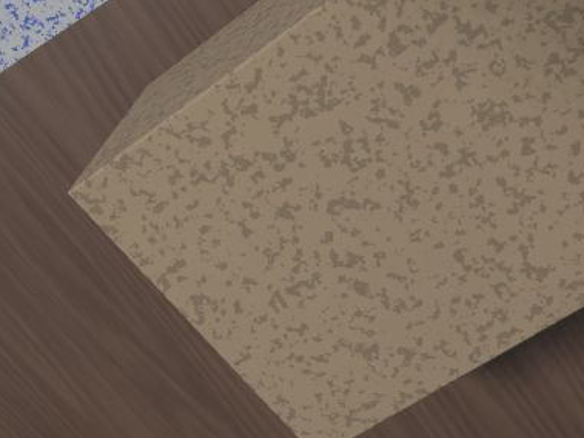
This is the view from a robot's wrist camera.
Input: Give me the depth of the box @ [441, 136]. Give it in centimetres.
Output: 24.0 centimetres
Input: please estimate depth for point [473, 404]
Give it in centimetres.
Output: 38.4 centimetres
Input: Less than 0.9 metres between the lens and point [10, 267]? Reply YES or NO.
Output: YES
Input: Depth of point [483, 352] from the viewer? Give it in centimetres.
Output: 26.8 centimetres
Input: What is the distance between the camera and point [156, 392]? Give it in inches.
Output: 15.7 inches
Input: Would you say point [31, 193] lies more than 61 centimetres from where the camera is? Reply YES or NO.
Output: NO
